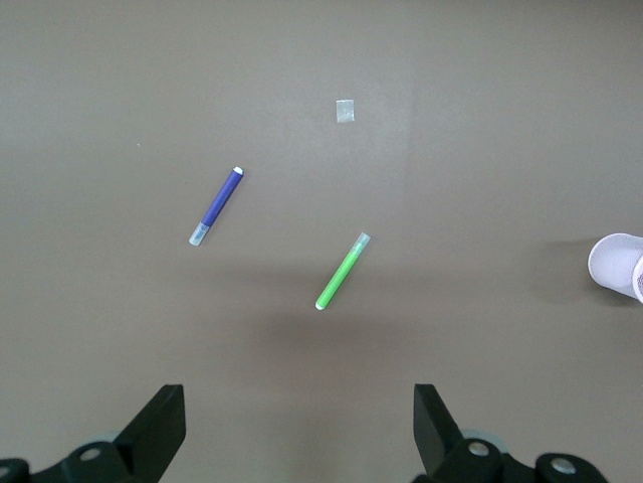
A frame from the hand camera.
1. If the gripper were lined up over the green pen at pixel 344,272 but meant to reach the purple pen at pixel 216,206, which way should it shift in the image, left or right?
left
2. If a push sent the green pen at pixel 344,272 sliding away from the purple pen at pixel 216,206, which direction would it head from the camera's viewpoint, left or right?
right
